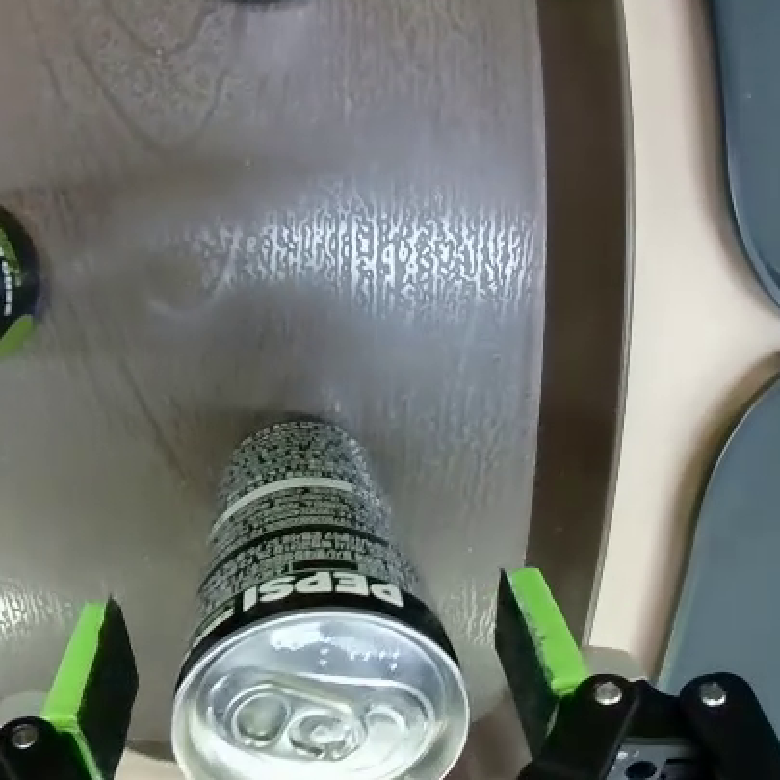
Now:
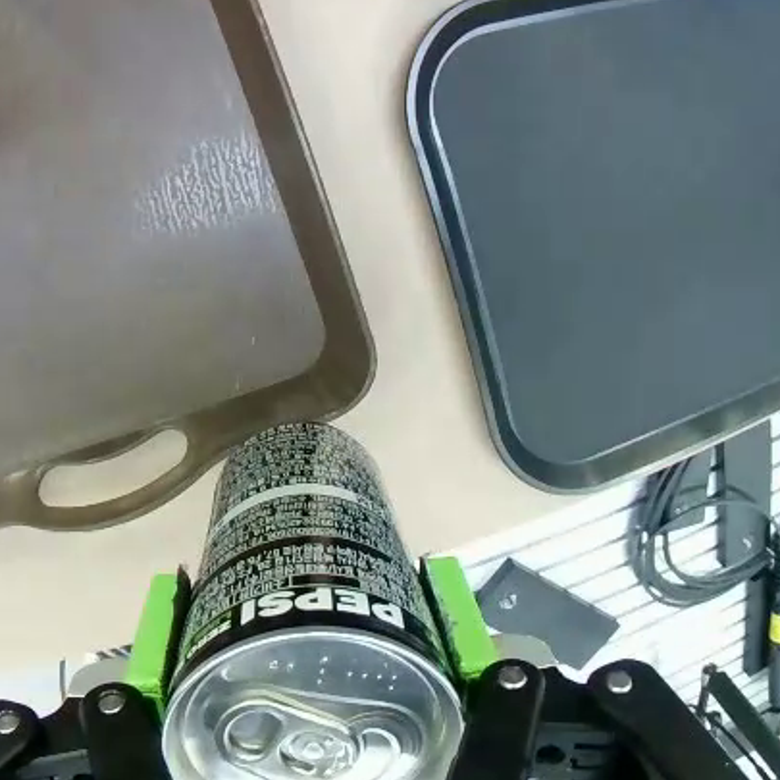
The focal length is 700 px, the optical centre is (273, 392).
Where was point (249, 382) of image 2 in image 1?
hidden
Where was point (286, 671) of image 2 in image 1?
moved
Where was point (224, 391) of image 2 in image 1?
hidden
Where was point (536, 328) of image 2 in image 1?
hidden
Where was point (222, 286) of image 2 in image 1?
hidden
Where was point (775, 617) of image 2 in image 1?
out of view
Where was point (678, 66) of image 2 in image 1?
out of view
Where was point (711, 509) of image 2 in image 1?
out of view
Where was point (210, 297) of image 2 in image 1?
hidden
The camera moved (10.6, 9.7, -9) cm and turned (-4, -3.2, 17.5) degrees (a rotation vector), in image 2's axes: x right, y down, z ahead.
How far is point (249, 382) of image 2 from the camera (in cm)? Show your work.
Same point in image 1: hidden, so can't triangulate
Depth by eye: about 34.8 cm
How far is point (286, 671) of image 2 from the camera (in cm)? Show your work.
Same point in image 1: it moved, so can't triangulate
Depth by eye: about 10.4 cm
